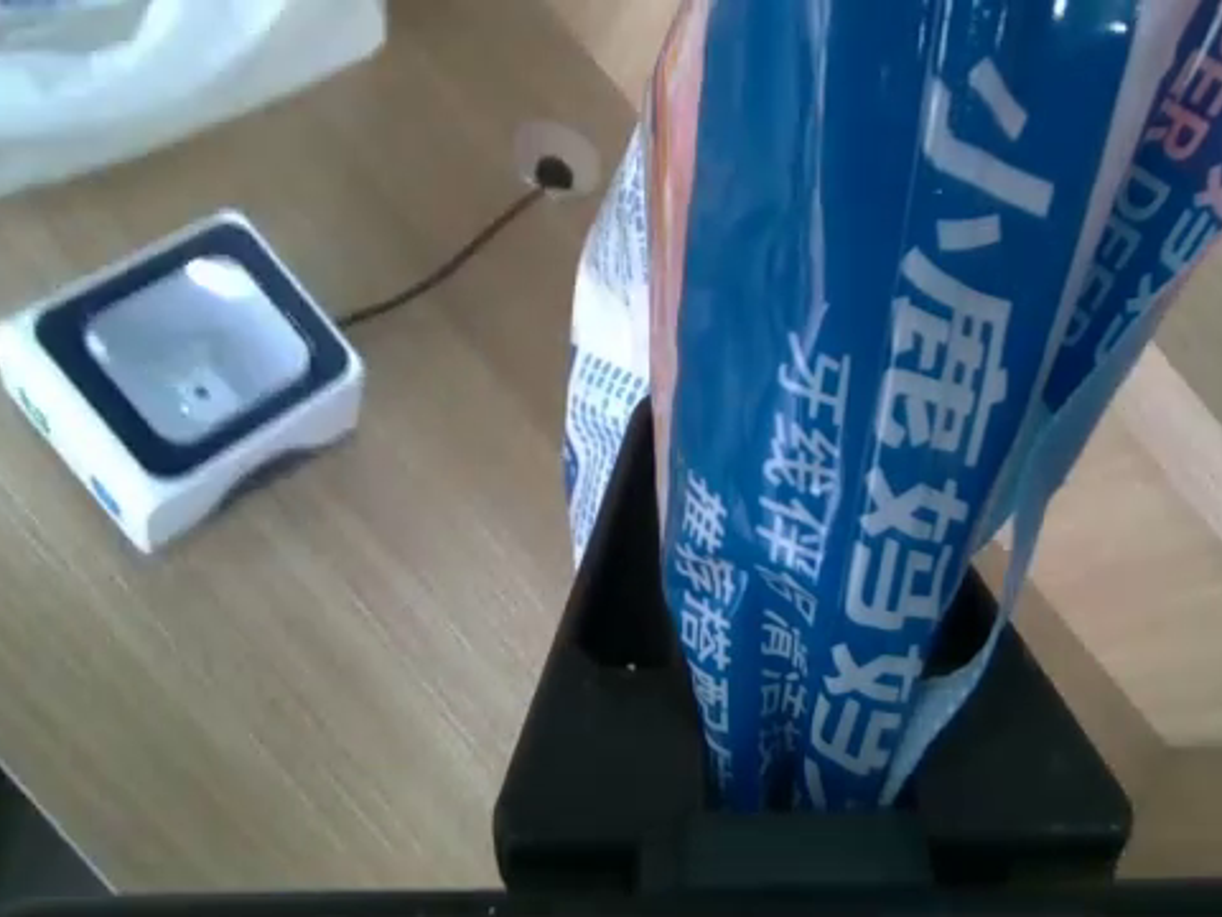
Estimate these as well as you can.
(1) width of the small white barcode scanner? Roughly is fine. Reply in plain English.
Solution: Something like 12 centimeters.
